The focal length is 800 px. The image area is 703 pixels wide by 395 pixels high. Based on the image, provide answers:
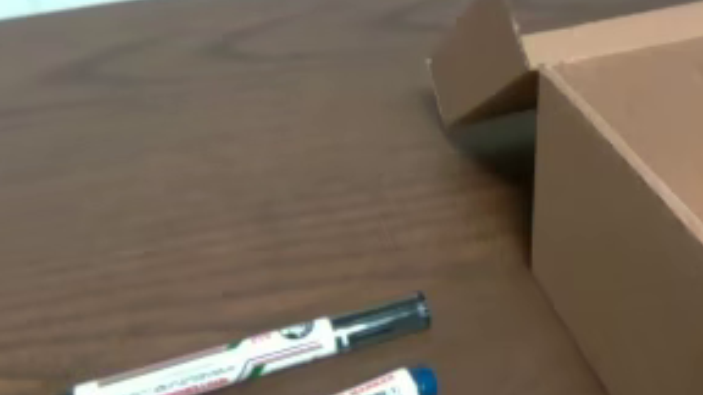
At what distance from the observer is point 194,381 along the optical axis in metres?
0.296

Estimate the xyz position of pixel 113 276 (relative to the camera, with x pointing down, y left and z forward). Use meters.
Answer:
(0.035, 0.102, 0.362)

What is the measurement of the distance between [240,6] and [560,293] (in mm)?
352

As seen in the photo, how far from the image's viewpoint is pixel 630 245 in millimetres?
237

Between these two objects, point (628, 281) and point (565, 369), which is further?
point (565, 369)

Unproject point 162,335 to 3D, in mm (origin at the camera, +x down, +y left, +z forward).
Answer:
(56, 75, 330)

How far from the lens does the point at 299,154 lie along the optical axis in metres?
0.422

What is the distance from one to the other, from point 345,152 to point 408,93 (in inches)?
2.53

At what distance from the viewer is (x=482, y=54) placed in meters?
0.332

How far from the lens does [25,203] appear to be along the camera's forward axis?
1.349 ft

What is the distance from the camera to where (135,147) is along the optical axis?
1.450 feet

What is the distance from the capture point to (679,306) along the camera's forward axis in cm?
21.5

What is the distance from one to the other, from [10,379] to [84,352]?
0.089ft

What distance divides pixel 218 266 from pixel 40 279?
77 millimetres

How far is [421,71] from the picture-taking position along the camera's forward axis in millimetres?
478

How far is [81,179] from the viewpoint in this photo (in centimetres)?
42.2

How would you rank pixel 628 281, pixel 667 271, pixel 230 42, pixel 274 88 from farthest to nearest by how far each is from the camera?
pixel 230 42 > pixel 274 88 > pixel 628 281 > pixel 667 271

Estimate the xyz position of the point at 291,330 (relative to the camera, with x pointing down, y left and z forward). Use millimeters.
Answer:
(51, 22, 306)

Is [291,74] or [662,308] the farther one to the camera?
[291,74]

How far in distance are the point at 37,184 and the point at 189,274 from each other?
0.115m

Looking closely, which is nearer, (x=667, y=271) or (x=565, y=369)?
(x=667, y=271)

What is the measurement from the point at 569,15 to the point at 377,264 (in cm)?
26.5

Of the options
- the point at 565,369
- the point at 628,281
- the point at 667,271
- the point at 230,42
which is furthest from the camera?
the point at 230,42
